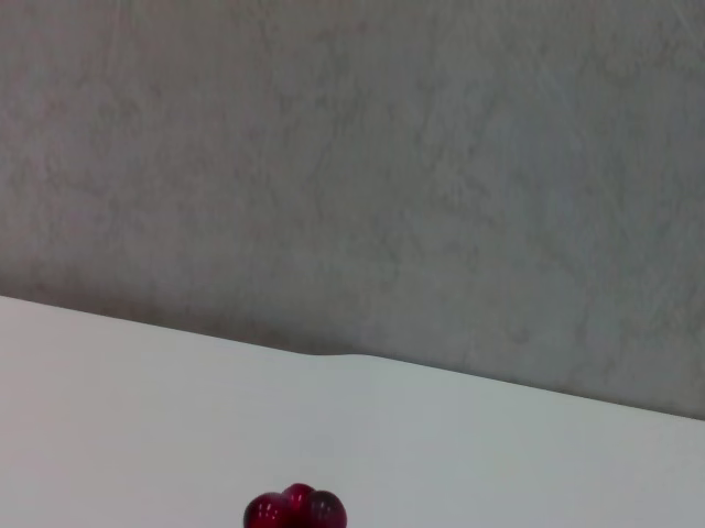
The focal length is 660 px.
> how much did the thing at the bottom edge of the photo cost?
i can't tell its price from the photo.
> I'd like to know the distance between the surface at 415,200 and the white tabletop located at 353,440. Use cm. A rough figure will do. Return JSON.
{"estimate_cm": 19}
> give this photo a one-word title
minimal
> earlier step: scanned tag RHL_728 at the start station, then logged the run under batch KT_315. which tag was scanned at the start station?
RHL_728
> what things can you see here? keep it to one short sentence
a few shiny dark red round things, a white surface and a mottled grey backdrop.
